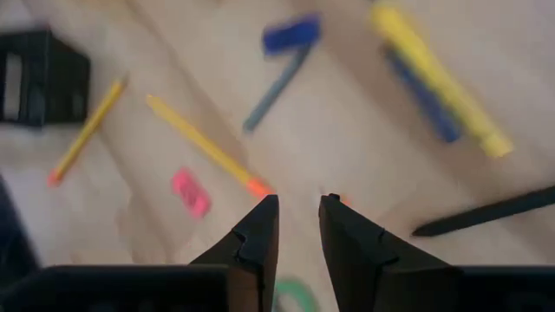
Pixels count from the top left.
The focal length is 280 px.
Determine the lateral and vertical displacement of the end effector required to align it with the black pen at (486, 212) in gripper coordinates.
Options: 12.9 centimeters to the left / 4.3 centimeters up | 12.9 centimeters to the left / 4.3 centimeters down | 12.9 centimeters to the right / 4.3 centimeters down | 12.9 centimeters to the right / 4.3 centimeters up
12.9 centimeters to the right / 4.3 centimeters down
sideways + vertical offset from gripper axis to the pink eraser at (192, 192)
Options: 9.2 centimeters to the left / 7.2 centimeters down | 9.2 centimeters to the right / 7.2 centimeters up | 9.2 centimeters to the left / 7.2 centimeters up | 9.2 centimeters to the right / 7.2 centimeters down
9.2 centimeters to the left / 7.2 centimeters down
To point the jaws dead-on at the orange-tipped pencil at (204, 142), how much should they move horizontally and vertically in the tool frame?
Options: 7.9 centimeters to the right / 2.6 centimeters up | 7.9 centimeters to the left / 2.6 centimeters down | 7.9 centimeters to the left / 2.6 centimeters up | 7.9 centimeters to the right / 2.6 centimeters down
7.9 centimeters to the left / 2.6 centimeters down
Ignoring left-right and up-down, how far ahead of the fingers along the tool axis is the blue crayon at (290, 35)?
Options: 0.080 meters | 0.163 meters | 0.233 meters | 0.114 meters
0.163 meters
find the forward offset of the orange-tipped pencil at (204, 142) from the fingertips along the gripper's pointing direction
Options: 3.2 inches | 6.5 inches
6.5 inches
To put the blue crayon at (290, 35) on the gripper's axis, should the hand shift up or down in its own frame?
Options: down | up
up
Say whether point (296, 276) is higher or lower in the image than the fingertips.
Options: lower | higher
lower
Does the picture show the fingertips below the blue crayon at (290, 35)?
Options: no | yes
yes
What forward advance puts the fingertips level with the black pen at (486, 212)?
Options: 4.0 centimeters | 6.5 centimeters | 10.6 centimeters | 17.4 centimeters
6.5 centimeters
